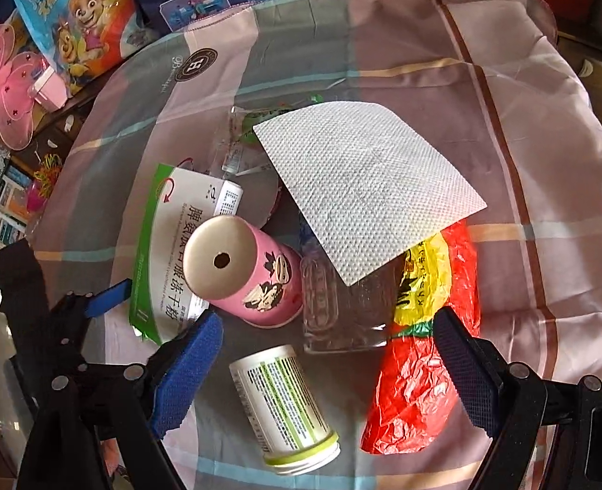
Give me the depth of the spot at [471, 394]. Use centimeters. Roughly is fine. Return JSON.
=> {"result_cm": 7}
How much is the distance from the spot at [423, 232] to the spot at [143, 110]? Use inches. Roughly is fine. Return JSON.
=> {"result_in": 18}
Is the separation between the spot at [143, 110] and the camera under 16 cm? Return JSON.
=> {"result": false}
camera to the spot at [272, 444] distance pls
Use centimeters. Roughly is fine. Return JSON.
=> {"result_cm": 16}
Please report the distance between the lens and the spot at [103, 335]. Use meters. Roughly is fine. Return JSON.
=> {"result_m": 0.27}
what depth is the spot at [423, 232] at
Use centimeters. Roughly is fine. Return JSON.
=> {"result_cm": 16}
